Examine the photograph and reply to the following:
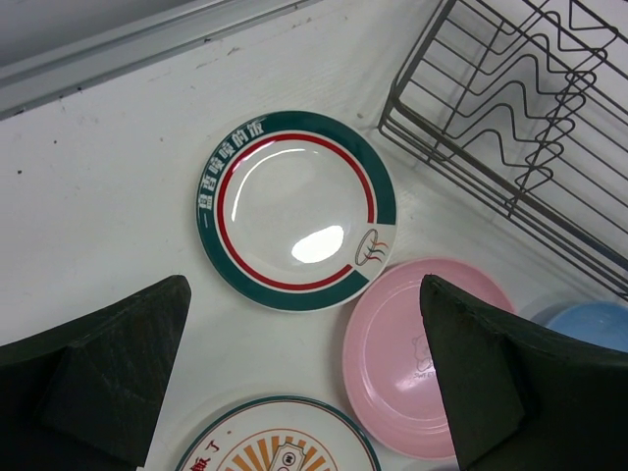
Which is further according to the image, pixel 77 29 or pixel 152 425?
pixel 77 29

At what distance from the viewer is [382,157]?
1.289 ft

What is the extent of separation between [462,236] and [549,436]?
37.4 centimetres

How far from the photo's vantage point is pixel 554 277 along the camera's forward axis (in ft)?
1.437

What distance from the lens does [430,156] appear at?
41.6 cm

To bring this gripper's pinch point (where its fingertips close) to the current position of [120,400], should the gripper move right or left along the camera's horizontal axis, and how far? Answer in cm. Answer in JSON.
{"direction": "left", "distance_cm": 4.5}

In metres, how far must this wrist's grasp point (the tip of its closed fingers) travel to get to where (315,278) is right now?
0.234

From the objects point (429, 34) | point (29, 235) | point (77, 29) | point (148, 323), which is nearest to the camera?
point (148, 323)

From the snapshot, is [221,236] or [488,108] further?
[488,108]

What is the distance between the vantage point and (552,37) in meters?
0.464

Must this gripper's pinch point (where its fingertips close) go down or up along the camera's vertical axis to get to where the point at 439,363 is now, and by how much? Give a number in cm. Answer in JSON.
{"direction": "down", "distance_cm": 2.4}

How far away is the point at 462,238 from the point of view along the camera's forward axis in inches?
16.58

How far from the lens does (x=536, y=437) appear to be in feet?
0.237

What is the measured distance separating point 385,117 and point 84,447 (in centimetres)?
38.5

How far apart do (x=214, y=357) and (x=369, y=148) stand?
0.834 ft

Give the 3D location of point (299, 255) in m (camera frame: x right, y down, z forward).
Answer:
(-0.017, 0.015, 0.384)

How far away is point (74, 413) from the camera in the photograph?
8.0cm

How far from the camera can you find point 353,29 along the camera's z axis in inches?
16.56

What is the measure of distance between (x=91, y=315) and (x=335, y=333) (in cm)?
30.2

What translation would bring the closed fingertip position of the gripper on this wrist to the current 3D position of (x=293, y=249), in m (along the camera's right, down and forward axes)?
(-0.017, -0.007, 0.234)

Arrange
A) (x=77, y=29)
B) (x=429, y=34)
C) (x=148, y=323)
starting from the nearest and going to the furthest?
(x=148, y=323) → (x=77, y=29) → (x=429, y=34)

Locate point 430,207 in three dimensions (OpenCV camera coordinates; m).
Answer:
(0.124, -0.036, 0.418)

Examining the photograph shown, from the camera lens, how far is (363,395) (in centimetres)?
37.1

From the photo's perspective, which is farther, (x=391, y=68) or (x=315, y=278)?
(x=391, y=68)

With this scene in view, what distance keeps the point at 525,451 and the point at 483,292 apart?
357 mm

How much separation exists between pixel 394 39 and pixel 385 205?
7.66 inches

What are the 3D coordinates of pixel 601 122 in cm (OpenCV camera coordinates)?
(35.0, -14.5, 46.5)
